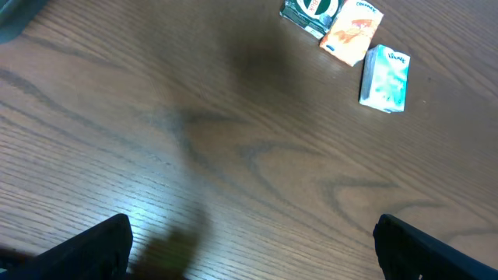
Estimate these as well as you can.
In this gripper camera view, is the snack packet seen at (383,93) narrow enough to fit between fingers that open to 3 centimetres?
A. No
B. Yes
A
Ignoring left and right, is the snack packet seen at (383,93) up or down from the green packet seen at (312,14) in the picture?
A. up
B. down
B
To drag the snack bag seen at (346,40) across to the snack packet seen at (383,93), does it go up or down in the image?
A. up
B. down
B
